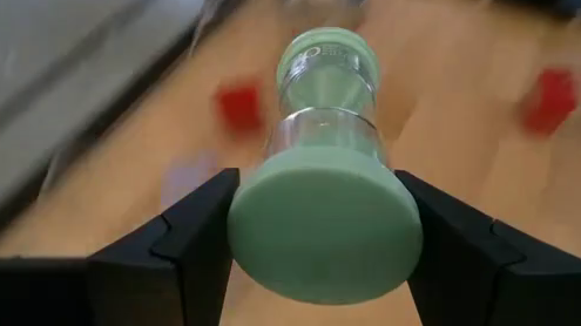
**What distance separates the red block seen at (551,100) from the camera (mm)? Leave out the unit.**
361

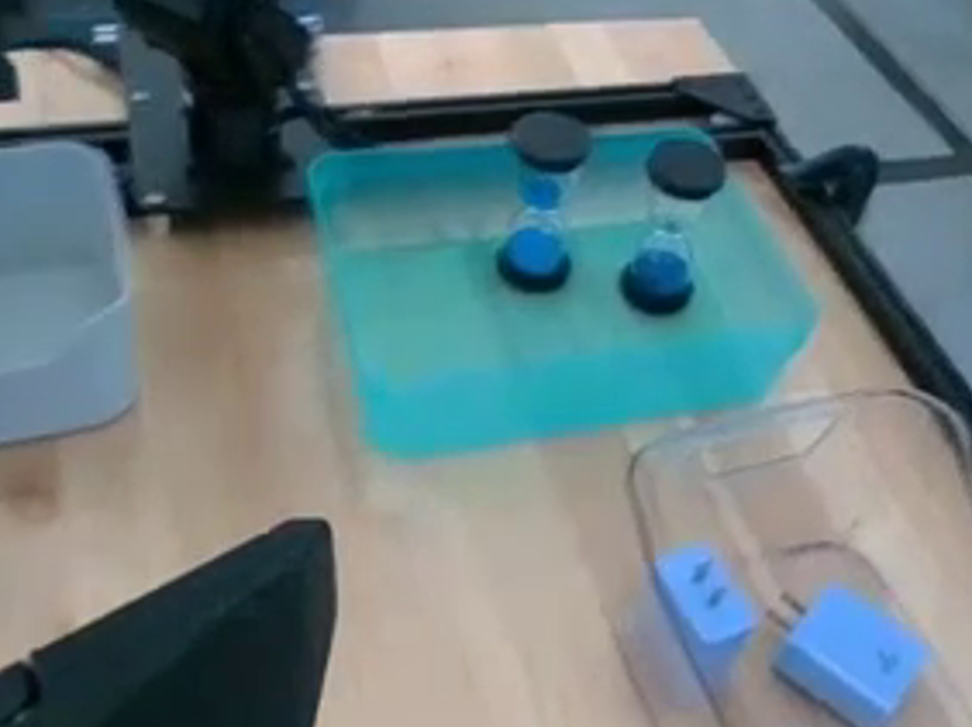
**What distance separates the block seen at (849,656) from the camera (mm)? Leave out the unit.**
510

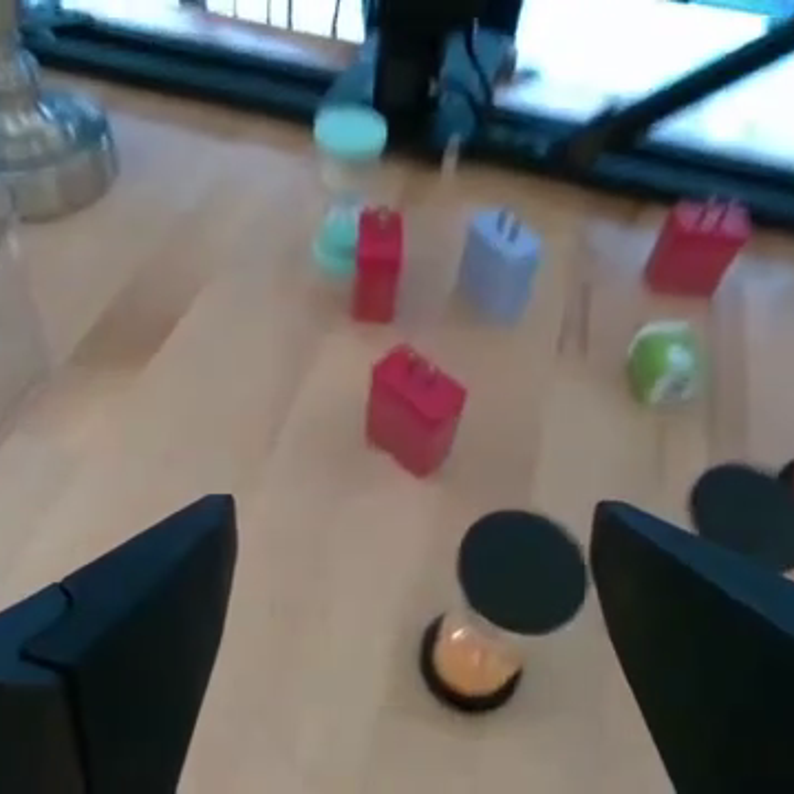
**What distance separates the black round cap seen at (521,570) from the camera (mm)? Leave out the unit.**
250

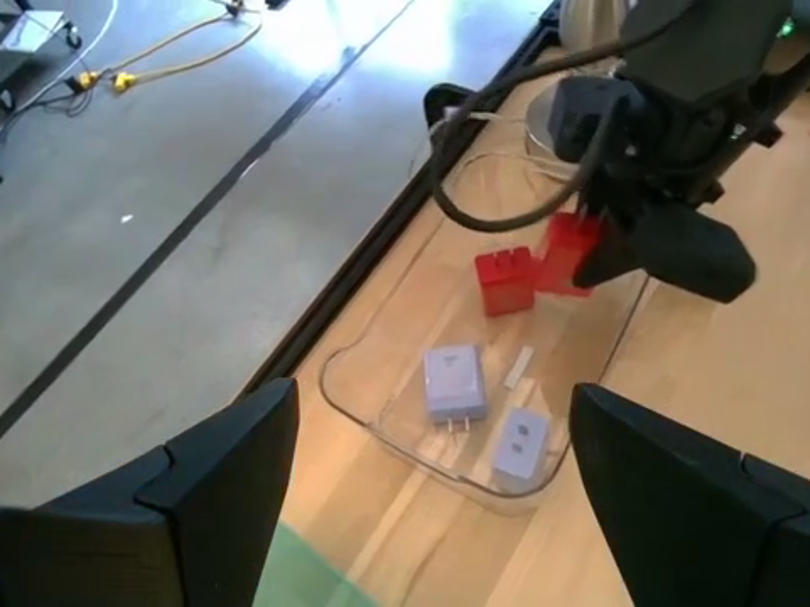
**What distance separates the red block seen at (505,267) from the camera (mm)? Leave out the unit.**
446

